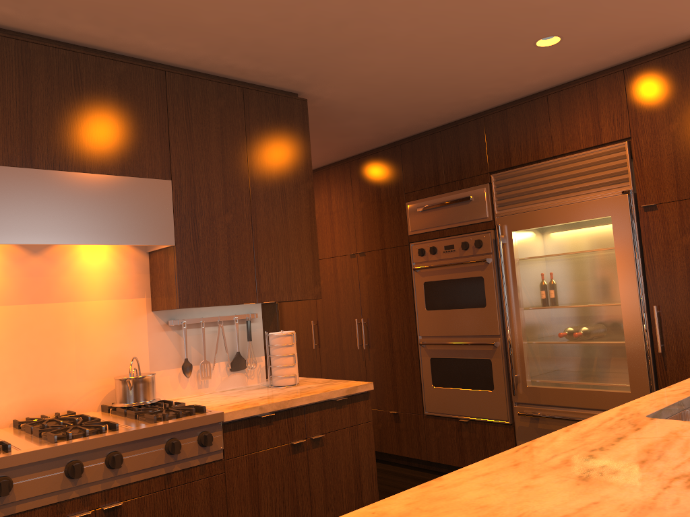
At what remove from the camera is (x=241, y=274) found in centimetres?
310

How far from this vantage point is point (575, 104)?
362 cm

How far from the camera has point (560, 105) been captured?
12.1 ft

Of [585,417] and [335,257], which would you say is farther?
[335,257]

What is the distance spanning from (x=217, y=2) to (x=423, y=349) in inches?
115

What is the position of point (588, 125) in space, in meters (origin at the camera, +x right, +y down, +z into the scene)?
(1.45, -0.79, 3.56)

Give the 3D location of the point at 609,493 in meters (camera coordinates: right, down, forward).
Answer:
(0.54, 0.48, 1.22)

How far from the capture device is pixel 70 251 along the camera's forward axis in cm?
284

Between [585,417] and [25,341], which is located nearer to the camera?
[25,341]

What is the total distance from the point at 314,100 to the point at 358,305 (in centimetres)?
197

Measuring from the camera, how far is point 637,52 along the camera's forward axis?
3.30m

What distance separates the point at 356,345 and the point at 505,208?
5.98ft

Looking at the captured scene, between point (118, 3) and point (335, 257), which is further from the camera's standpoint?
point (335, 257)

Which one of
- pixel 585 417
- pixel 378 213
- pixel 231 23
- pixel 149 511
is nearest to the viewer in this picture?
pixel 149 511

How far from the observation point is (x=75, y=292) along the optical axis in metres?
2.83

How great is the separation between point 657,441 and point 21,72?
267cm

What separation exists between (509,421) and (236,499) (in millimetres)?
2097

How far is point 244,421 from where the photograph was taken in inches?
104

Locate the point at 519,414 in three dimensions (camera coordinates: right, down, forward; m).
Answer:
(1.12, 1.00, 3.84)

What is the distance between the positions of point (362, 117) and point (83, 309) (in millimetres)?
2200

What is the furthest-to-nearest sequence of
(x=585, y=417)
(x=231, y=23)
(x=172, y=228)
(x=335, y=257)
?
(x=335, y=257) > (x=585, y=417) > (x=172, y=228) > (x=231, y=23)

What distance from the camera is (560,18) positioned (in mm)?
2804

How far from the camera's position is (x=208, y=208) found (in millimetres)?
3008
